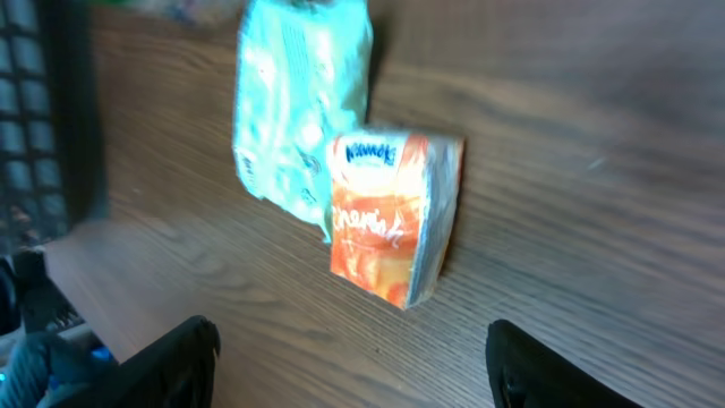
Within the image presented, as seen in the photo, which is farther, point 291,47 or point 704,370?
point 291,47

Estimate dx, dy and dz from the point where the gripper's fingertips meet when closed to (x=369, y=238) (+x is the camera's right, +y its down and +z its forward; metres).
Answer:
(0.005, -0.019, 0.070)

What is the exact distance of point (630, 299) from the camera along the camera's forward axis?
133 millimetres

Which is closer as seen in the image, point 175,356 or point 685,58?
point 175,356

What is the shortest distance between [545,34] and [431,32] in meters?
0.047

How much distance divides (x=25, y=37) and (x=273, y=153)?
31.0cm

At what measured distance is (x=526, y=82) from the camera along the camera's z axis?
0.142 metres

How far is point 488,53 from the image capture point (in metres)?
0.148

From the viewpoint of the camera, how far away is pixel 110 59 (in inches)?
13.83

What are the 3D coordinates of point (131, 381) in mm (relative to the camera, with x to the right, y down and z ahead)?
(-39, 31, 62)

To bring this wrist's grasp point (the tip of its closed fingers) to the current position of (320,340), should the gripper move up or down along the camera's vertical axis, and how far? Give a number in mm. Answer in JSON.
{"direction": "down", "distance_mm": 56}

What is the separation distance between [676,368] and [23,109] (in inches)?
19.27

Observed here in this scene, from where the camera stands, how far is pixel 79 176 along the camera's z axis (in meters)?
0.392

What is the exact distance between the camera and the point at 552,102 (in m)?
0.137

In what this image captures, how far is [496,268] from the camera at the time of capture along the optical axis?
162 millimetres

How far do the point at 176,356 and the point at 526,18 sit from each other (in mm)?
156

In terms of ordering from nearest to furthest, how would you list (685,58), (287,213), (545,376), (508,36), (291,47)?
(545,376)
(685,58)
(508,36)
(291,47)
(287,213)

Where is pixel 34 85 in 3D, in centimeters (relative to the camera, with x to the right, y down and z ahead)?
(-30.1, -10.8, 33.7)

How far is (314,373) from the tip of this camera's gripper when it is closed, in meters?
0.180

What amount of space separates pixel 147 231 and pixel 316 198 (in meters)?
0.268

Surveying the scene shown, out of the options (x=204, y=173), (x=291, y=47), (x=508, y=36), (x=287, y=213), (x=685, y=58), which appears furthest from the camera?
(x=204, y=173)

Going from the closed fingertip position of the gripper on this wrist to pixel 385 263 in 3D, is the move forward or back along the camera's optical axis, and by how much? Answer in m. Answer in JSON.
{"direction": "forward", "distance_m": 0.067}

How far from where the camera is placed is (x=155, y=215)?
35.2 cm

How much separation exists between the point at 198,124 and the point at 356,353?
20.2 centimetres

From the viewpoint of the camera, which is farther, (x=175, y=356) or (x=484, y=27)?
(x=484, y=27)

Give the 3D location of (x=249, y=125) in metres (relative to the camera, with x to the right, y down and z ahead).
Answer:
(-0.058, -0.041, 0.195)

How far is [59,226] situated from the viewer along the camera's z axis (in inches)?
15.43
